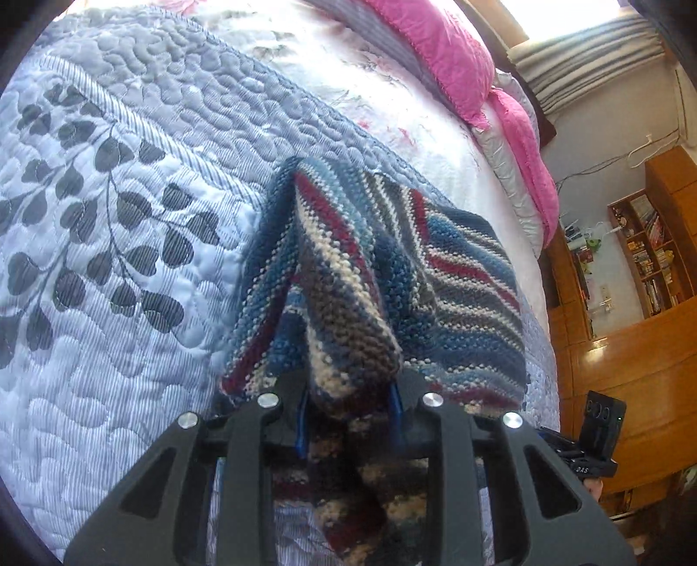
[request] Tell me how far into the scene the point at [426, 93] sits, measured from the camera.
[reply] roughly 51.0 cm
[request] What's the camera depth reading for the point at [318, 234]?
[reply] roughly 11.0 cm
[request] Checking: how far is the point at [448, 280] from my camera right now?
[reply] roughly 18.2 cm
